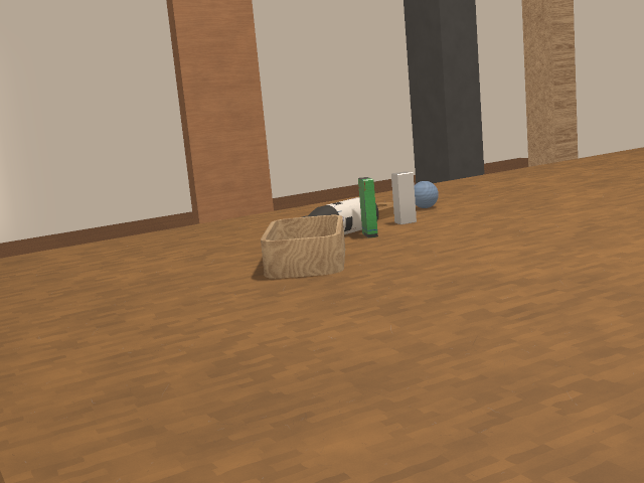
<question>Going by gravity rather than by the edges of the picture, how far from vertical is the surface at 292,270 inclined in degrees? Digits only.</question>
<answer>0</answer>
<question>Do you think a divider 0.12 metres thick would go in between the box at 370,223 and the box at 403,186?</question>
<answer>nope</answer>
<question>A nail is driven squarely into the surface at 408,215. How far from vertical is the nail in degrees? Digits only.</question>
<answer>90</answer>
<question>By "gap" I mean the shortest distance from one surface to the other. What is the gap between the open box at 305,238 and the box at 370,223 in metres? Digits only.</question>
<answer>0.06</answer>
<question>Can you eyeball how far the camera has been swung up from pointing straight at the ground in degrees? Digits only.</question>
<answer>79</answer>
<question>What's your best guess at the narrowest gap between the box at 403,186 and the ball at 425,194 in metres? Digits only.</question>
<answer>0.08</answer>
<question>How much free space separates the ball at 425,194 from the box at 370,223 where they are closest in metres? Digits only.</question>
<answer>0.17</answer>
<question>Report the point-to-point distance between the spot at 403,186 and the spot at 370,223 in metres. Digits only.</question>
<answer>0.10</answer>
